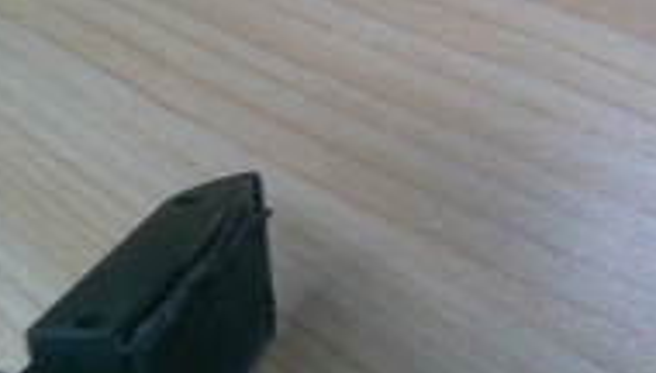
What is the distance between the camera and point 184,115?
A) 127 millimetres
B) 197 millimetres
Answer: A
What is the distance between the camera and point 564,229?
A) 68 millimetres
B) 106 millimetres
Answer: B
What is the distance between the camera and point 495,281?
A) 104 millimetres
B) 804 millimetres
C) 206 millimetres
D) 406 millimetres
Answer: A
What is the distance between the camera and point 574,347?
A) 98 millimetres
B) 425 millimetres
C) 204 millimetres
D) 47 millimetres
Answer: A
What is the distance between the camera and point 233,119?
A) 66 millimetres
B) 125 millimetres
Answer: B
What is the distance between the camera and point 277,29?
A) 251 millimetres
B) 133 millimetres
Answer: B
